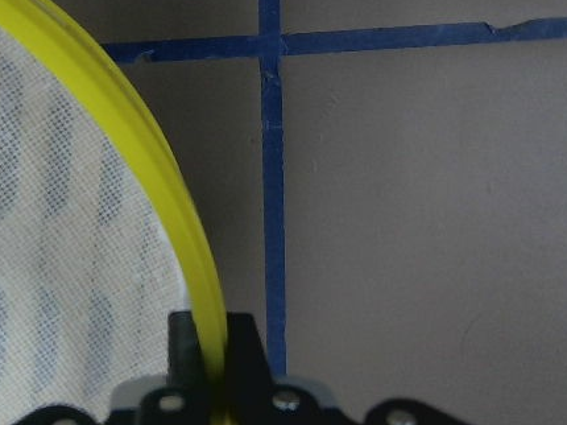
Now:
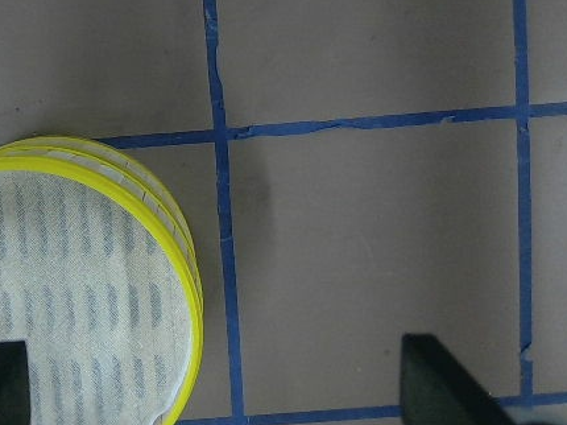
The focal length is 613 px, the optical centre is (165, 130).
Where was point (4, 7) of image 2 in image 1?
out of view
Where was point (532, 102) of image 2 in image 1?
[284, 28]
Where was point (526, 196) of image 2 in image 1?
[276, 182]
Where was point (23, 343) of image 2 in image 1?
on the gripper
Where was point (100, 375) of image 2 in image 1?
out of view
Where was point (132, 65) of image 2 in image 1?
out of view
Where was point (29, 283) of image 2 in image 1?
out of view
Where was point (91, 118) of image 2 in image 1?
out of view
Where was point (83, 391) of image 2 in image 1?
out of view
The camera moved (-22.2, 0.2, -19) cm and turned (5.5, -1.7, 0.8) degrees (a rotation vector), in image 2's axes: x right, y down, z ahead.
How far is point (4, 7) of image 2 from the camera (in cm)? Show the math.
Same point in image 1: out of view, so can't triangulate
Estimated depth ≈ 47.5 cm
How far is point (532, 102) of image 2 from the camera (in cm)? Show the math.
Same point in image 1: (284, 28)
Lens distortion: small
Without the rotation = (284, 28) rotated by (-5.5, 1.7, -0.8) degrees = (301, 86)
Parallax in x = 301 - 532 = -231 px
Pixels from centre = 301 - 165 = 136 px
Depth = (focal length * move right - pixels from centre * move ahead) / parallax = (613 * (-22.2) - 136 * (-19)) / (-231) = (-13608.6 - (-2584)) / (-231) = -11024.6 / (-231) = 47.7 cm
